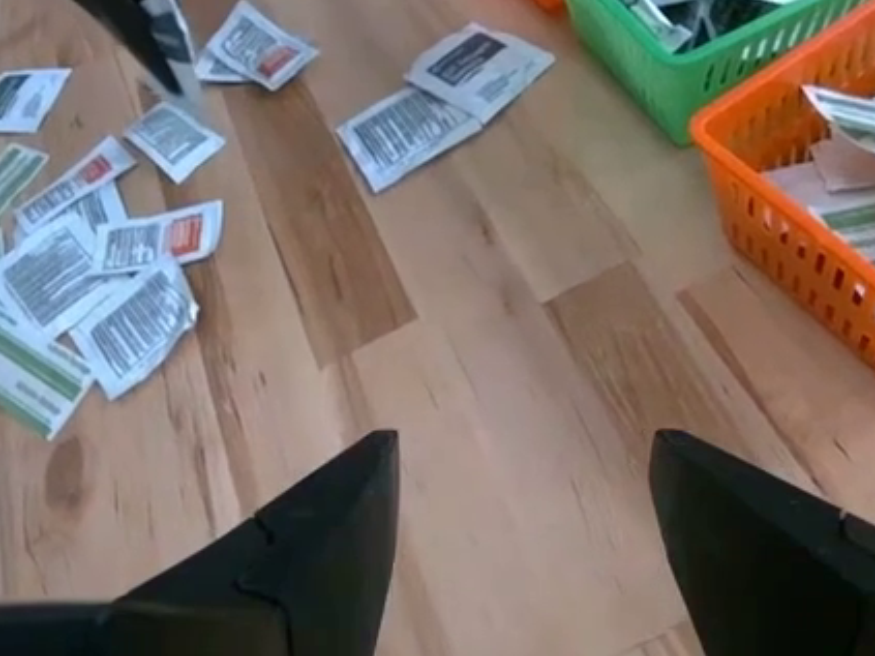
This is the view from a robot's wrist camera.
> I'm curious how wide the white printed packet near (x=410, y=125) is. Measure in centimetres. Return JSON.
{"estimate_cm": 5.0}
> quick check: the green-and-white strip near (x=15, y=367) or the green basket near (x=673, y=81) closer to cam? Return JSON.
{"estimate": "green basket"}
